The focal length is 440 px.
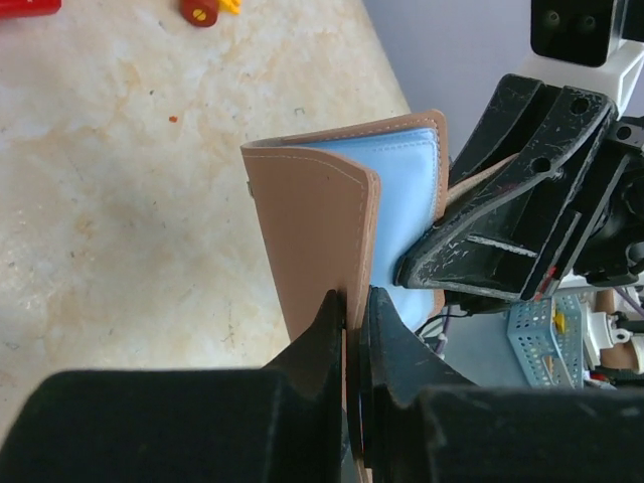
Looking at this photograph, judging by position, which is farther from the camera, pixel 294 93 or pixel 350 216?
pixel 294 93

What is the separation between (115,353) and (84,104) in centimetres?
15.1

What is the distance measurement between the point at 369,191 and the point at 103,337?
0.693ft

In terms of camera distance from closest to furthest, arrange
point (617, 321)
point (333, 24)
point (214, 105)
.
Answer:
1. point (214, 105)
2. point (333, 24)
3. point (617, 321)

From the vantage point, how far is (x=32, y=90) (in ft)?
0.84

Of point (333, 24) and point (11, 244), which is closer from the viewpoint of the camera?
point (11, 244)

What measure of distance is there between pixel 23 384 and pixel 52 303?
41 millimetres

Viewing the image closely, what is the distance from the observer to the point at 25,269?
0.23 metres

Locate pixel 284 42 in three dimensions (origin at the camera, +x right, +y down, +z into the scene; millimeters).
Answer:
(-38, -204, 450)

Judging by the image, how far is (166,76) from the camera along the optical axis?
1.077ft

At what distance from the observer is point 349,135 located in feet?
0.46

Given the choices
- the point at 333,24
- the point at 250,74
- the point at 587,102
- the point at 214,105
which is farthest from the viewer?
the point at 333,24

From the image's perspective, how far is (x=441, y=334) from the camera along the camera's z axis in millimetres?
568

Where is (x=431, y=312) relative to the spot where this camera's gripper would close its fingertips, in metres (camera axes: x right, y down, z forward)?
(0.038, 0.014, 0.051)

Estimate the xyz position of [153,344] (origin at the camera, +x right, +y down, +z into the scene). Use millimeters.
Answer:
(-103, 64, 278)

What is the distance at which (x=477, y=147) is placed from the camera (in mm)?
199

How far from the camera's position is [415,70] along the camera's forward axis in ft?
2.27

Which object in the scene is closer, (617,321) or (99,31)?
(99,31)

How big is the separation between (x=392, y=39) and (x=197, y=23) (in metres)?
0.41

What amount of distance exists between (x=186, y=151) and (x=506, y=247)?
0.24m

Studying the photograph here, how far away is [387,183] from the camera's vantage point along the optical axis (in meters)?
0.15

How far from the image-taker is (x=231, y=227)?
345mm

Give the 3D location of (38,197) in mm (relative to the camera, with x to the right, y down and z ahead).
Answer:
(-152, -24, 247)

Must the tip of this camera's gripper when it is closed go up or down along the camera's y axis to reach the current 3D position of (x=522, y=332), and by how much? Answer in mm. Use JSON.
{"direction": "down", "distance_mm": 149}

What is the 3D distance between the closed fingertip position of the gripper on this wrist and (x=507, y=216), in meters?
0.09

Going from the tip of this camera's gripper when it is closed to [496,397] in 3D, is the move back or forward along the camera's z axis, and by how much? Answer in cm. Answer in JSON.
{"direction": "back", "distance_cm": 11.6}

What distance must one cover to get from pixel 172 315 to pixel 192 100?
16.4cm
